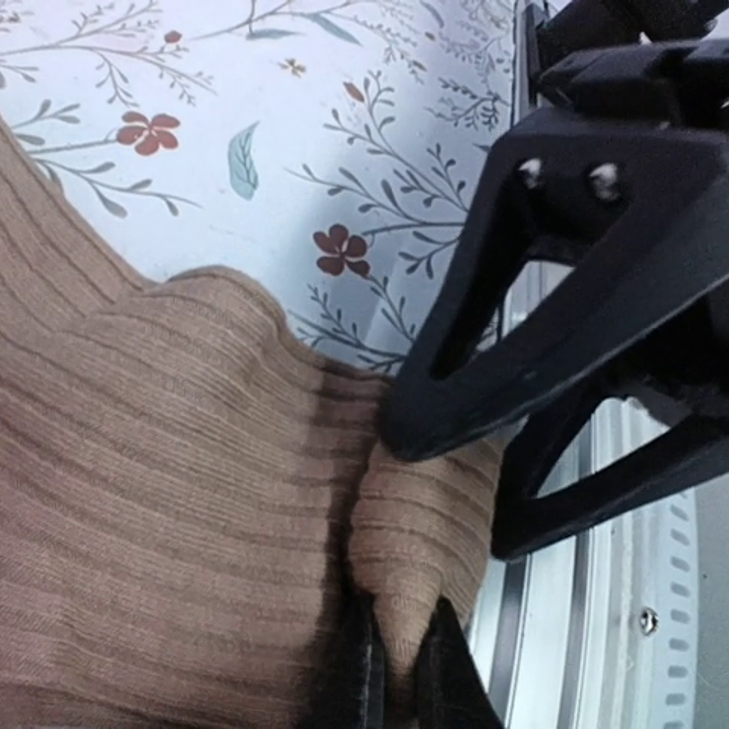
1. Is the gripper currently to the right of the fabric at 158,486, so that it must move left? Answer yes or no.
yes
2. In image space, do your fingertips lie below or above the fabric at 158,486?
In the image, the fingertips are below the fabric at 158,486.
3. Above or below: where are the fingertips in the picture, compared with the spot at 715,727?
The fingertips appear above the spot at 715,727 in the picture.
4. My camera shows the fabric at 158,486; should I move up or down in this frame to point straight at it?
In my own camera frame, to point at the fabric at 158,486 I have to go up.
